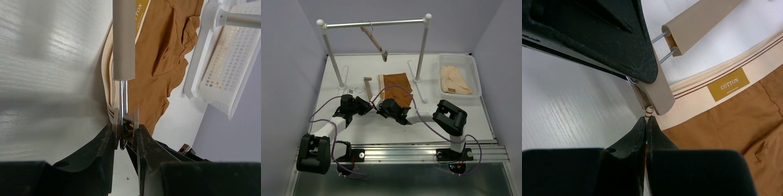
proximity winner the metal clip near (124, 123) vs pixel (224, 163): pixel (224, 163)
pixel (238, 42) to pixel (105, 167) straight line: 57.0 cm
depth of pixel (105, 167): 6.5 cm
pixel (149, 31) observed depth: 24.4 cm
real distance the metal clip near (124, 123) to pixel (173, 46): 21.8 cm
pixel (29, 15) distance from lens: 12.8 cm
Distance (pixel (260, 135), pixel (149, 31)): 70.7 cm
